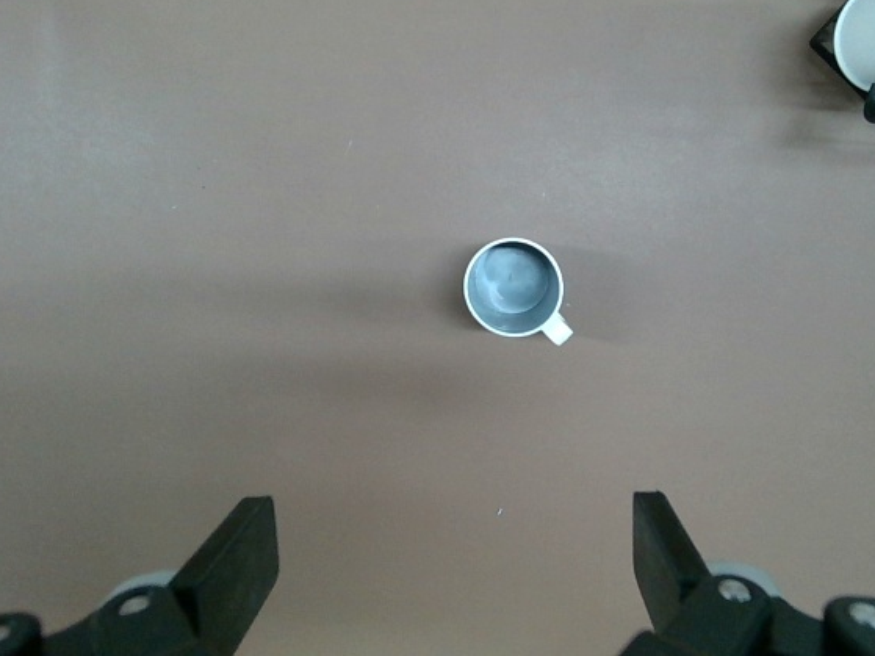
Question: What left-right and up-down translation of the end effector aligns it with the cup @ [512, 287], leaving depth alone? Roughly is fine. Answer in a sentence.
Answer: Move the gripper 30 mm right and 6 mm up.

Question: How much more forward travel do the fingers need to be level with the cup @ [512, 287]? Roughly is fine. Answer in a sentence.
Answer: I'd say 431 mm.

